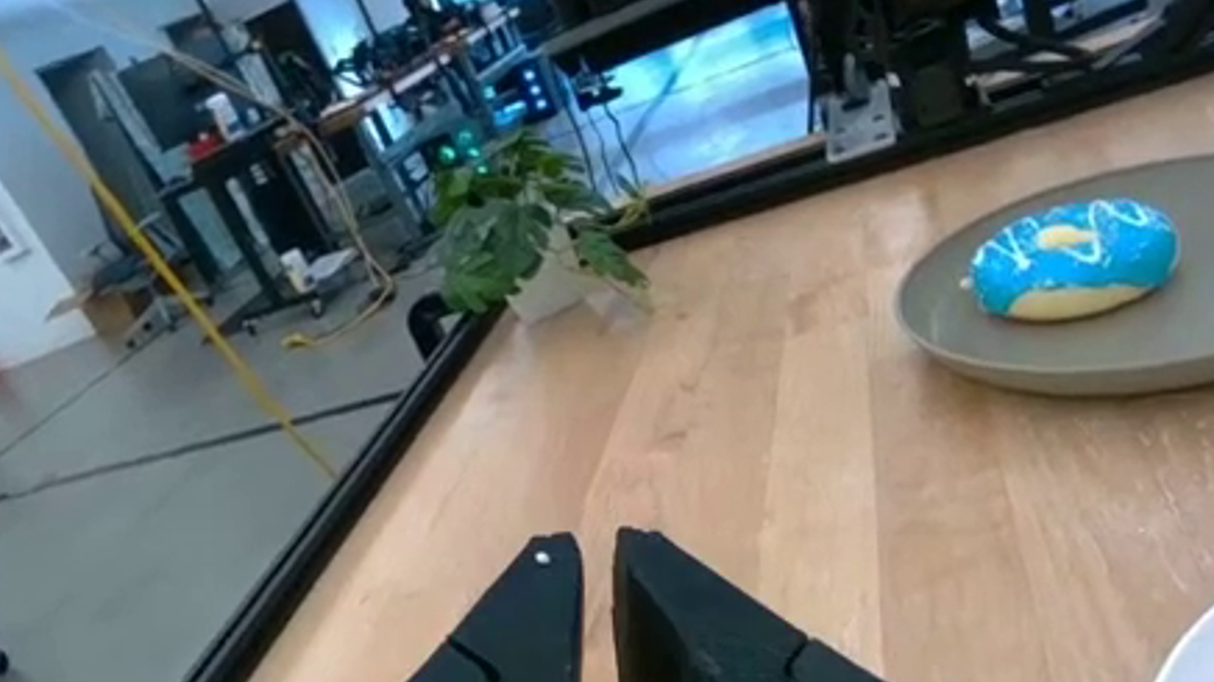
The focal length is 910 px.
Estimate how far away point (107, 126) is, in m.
4.84
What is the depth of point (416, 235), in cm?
459.4
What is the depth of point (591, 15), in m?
1.25
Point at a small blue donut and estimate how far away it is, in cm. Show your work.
Position in the image: (1081, 257)
Opposite edges: (1062, 208), (1083, 314)
Size in the image = sqrt((1083 - 1062)^2 + (314 - 208)^2) = 108 px
Real size ≈ 5.0 cm
Distance from the camera = focal length * real size / size in the image = 910 * 5.0 / 108 = 42.1 cm
